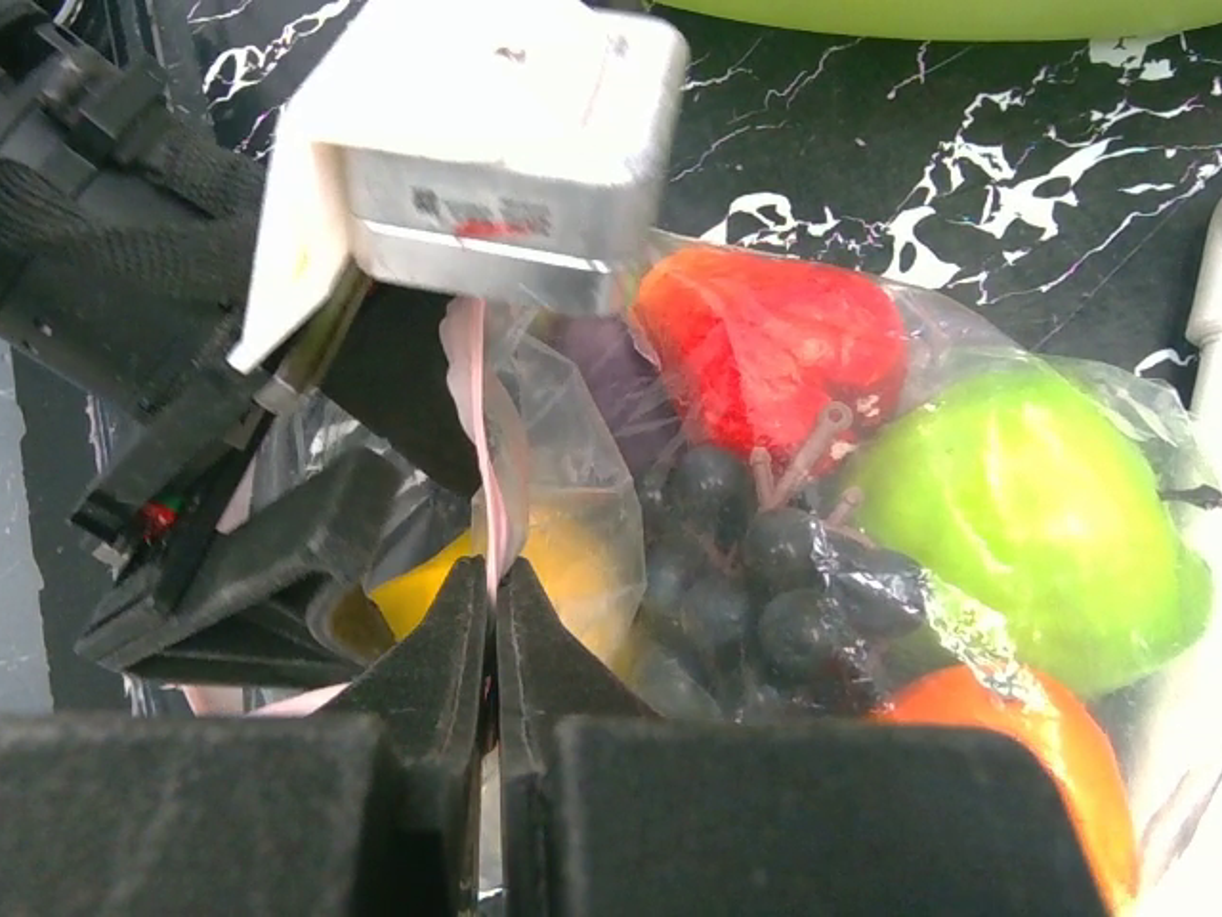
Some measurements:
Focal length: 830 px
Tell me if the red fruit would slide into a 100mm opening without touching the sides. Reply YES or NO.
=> YES
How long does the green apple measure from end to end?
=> 68mm
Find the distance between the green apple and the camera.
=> 160mm
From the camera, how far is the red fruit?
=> 191mm
